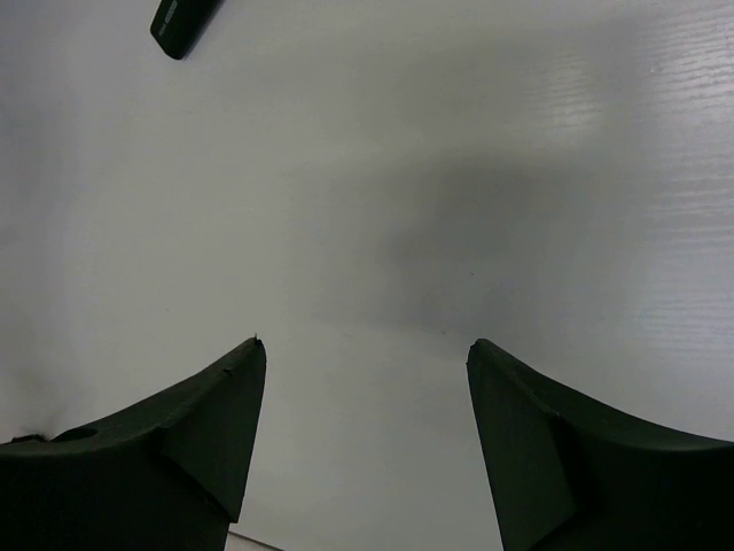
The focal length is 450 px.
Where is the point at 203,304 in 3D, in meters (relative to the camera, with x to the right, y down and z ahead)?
(-0.127, 0.018, 0.333)

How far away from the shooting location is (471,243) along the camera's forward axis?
225mm

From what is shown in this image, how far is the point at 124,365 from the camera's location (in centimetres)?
41.4

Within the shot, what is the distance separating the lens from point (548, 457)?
0.084m

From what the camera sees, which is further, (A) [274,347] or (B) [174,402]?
(A) [274,347]

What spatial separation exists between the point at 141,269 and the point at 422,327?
23.2 cm

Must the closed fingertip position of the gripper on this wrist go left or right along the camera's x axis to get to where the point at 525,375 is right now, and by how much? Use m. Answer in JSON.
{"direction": "right", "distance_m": 0.038}

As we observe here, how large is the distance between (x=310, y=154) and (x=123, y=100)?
14.6 cm

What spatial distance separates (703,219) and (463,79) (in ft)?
0.375

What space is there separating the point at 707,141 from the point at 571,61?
0.196 ft

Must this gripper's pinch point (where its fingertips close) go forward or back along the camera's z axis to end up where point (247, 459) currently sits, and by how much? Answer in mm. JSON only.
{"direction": "back", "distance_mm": 23}

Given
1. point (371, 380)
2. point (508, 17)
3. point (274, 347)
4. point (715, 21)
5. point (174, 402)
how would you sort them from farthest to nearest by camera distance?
point (274, 347), point (371, 380), point (508, 17), point (715, 21), point (174, 402)

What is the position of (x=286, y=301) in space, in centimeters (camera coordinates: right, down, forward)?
(-5.8, 1.3, 29.4)

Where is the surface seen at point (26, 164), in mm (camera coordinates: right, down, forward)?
(-286, -95, 366)

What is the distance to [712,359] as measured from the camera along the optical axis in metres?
0.196

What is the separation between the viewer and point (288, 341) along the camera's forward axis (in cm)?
30.8

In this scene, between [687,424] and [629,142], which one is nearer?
[629,142]

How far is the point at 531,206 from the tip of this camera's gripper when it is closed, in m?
0.109

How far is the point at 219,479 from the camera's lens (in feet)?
0.335

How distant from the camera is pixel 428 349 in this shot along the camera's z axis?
260 millimetres

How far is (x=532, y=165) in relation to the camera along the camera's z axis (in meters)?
0.199

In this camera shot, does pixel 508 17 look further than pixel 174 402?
Yes

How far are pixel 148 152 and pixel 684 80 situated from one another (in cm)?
29.8

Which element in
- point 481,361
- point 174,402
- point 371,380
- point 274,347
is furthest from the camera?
point 274,347

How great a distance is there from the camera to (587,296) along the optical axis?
0.688ft

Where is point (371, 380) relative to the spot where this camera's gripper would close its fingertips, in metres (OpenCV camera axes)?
(0.000, 0.042, 0.139)

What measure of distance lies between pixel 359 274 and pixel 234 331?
0.400 ft
